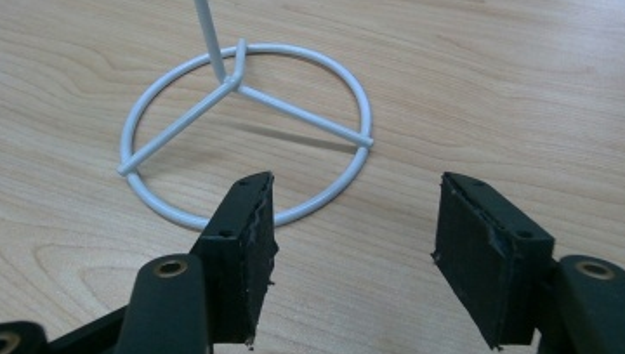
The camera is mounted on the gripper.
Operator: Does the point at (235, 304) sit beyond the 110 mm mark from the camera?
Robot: No.
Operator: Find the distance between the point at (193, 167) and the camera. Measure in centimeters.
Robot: ~19.4 cm.
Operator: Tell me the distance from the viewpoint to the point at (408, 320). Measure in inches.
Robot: ~5.7 in.
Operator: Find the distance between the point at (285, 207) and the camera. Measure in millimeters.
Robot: ~177 mm.
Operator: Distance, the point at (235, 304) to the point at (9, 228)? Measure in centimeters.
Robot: ~16.1 cm.
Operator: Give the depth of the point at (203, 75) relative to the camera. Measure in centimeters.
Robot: ~23.6 cm.
